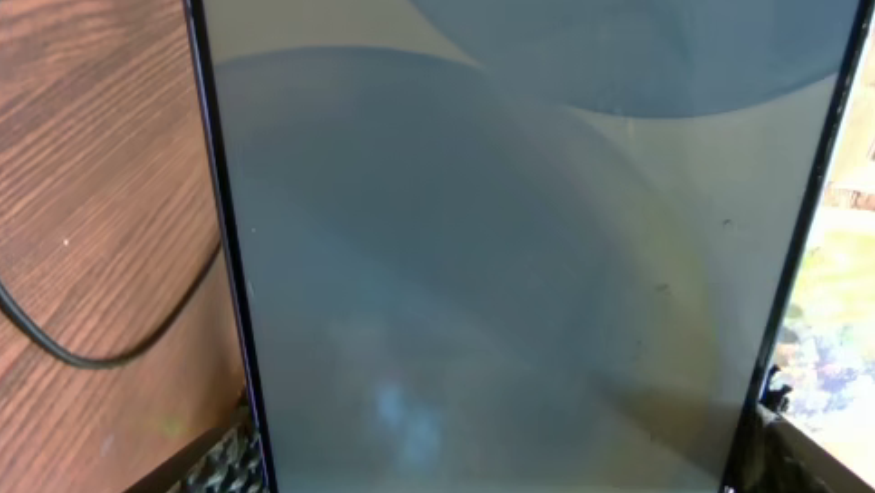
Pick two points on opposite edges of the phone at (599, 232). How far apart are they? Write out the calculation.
True span ≈ 7.6 cm
Endpoints: (223, 232), (805, 232)
Apparent span = 805 - 223 = 582 px
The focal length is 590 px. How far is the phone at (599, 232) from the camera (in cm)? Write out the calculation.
Depth = focal length × true span / apparent span = 590 × 7.6 / 582 = 7.7 cm
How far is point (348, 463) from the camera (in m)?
0.094
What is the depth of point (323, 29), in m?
0.068
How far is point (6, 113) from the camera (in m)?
0.230
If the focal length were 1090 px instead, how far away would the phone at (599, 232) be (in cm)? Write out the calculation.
Depth = focal length × true span / apparent span = 1090 × 7.6 / 582 = 14.2 cm
